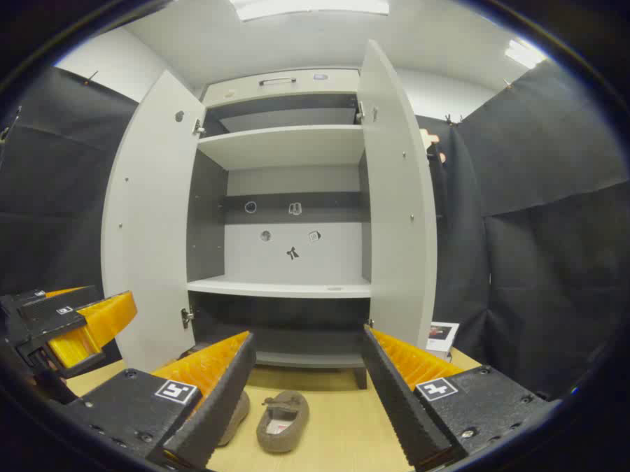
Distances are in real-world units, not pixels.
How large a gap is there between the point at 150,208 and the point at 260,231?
444 millimetres

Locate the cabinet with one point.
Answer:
[281,287]

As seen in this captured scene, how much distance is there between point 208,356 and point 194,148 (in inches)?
25.06

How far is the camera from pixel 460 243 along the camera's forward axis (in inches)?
39.04

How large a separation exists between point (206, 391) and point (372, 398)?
527 mm

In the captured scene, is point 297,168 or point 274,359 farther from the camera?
point 297,168

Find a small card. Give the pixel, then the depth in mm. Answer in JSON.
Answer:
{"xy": [440, 333], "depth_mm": 635}

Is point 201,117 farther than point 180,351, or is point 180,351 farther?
point 201,117

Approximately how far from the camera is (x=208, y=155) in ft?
2.10

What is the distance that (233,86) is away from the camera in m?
0.55

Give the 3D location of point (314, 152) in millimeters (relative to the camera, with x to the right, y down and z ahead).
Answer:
(2, -304, 676)

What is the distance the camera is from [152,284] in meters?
0.36

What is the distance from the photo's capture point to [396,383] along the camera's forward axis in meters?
0.07

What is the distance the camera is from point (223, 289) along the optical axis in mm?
476

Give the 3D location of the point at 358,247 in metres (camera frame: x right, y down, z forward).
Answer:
(0.150, 0.043, 0.756)

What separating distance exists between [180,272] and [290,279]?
0.39 meters

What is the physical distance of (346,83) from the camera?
53.1 cm

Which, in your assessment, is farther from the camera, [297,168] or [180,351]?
[297,168]

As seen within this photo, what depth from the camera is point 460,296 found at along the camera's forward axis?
3.169 ft
